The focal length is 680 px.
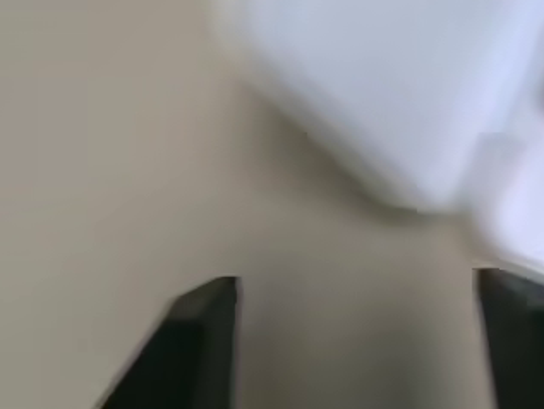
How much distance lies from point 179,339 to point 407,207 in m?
0.106

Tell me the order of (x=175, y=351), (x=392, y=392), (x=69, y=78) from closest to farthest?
(x=175, y=351), (x=392, y=392), (x=69, y=78)

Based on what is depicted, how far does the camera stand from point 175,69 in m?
0.224

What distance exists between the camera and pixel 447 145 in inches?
6.85

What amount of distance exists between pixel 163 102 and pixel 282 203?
5.3 cm

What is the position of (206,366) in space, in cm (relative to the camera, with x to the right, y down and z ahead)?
(-0.9, 2.3, 9.4)

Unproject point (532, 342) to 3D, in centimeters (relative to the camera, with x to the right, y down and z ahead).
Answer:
(3.8, 2.0, 9.4)

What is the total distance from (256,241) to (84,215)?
56 mm

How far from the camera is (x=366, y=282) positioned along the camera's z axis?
0.190m

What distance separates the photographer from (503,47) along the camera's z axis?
18.4 cm

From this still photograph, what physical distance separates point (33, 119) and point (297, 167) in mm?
90

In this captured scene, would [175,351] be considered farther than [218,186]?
No

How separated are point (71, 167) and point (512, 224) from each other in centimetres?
13.6

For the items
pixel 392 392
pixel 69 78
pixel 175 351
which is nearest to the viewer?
pixel 175 351

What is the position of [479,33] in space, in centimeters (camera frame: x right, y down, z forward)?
(5.4, -4.4, 17.7)

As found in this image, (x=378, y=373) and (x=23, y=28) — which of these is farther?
(x=23, y=28)

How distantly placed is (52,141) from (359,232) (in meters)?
0.104

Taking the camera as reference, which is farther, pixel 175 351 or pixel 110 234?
pixel 110 234

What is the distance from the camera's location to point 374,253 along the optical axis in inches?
7.57

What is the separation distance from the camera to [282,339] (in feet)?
0.622

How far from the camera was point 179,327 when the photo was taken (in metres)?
0.101

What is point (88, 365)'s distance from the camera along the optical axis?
0.653 feet

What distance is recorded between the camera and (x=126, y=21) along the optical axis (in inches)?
9.19
